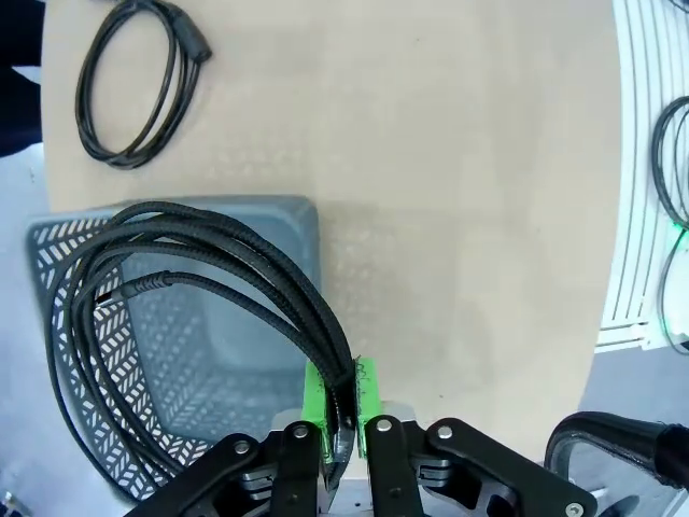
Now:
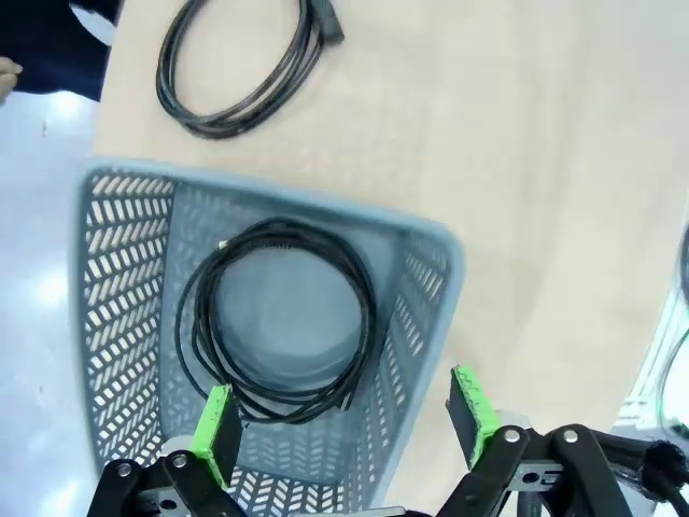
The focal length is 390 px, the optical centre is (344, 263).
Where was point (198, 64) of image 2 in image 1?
[107, 107]
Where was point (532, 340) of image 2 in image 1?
[468, 285]
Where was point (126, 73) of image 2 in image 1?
[57, 131]
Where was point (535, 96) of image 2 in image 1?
[409, 46]
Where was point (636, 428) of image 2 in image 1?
[643, 349]
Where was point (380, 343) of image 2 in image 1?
hidden
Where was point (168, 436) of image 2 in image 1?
[169, 428]
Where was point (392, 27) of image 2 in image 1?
[255, 25]
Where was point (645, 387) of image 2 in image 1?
[643, 306]
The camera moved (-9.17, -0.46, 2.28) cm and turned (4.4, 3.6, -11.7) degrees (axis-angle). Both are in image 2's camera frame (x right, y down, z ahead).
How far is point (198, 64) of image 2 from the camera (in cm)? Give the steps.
In image 1: (107, 107)
Lens distortion: too large to triangulate
Depth: about 28.3 cm
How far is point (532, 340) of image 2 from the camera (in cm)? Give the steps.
In image 1: (468, 285)
Lens distortion: too large to triangulate
Depth: about 33.2 cm
